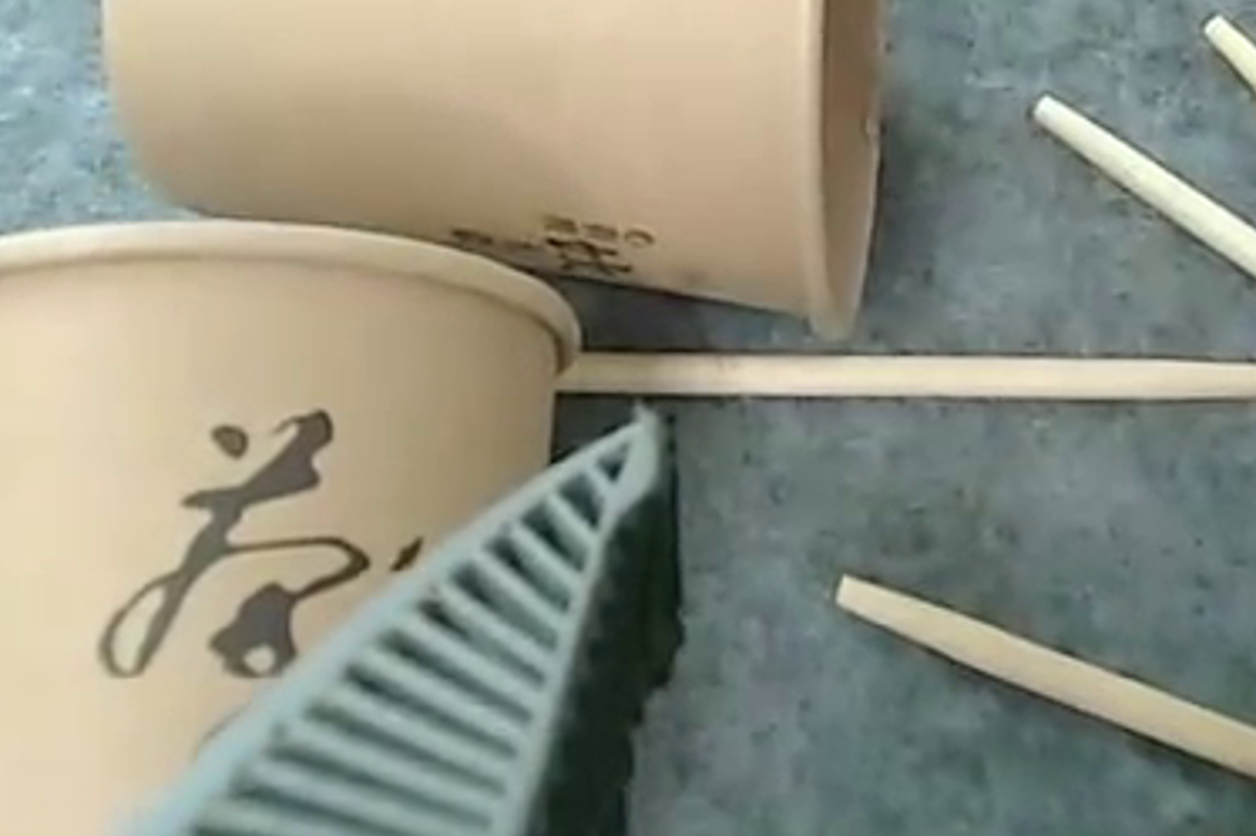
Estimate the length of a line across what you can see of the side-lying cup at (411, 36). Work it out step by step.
Physical span ~ 9.1 cm
Edges: (102, 36), (884, 36)
Span in pixels = 884 - 102 = 782 px
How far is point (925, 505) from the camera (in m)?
0.187
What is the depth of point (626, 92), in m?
0.150
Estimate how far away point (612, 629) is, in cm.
10.5
